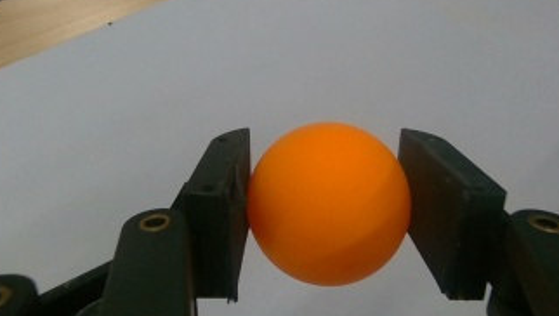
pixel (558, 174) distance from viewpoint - 10.5 in
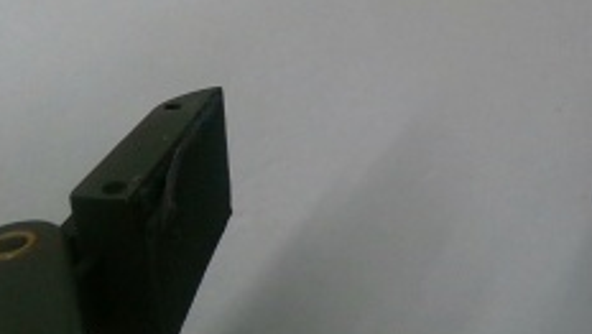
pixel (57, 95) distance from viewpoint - 6.4 in
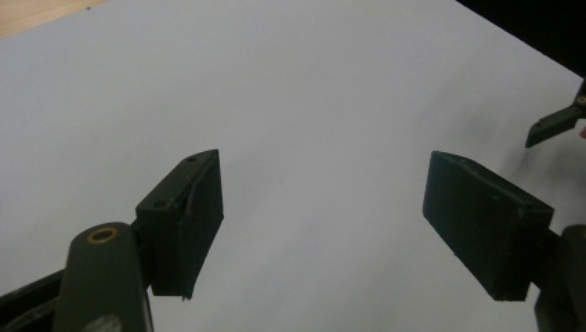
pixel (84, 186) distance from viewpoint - 8.1 in
